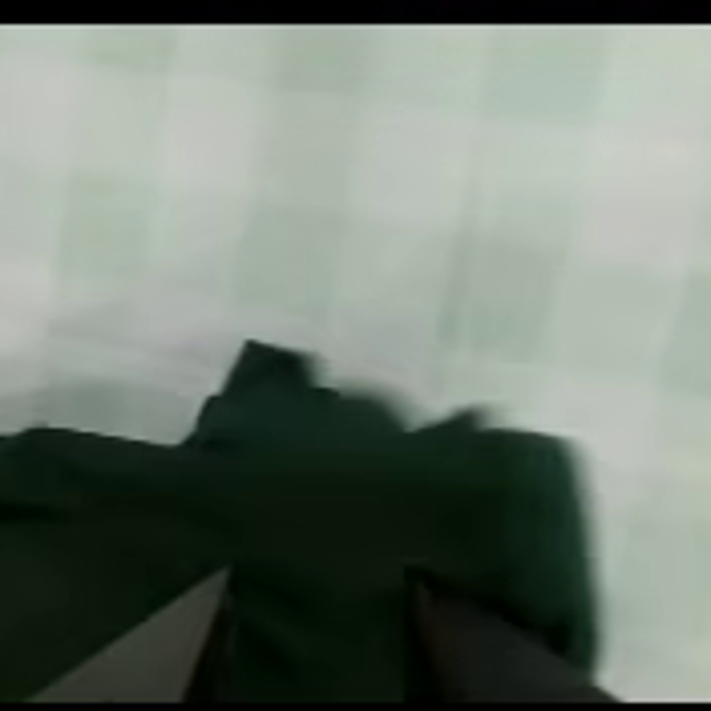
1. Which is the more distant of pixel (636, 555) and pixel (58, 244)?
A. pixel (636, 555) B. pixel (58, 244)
B
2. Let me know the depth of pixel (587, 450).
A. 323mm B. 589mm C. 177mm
A
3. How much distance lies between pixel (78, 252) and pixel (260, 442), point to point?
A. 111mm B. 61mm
A
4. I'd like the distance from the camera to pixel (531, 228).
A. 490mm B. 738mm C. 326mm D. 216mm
C
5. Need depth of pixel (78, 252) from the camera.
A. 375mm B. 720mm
A
